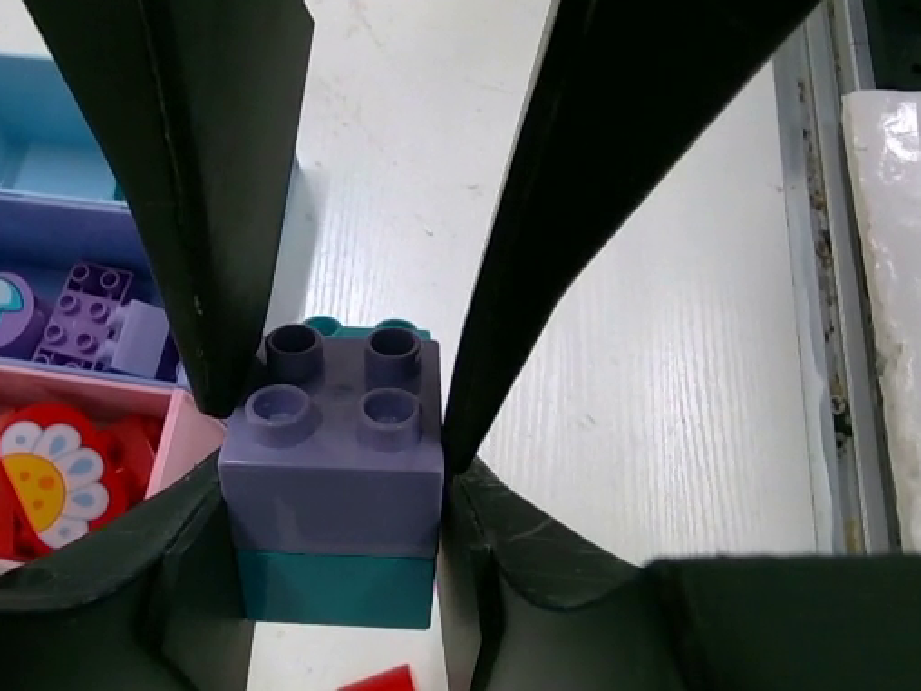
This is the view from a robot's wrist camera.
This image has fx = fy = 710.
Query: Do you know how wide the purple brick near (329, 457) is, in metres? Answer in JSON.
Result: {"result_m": 0.031}
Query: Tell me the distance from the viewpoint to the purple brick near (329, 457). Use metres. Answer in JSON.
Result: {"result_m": 0.102}
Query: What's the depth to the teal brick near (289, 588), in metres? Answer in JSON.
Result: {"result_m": 0.116}
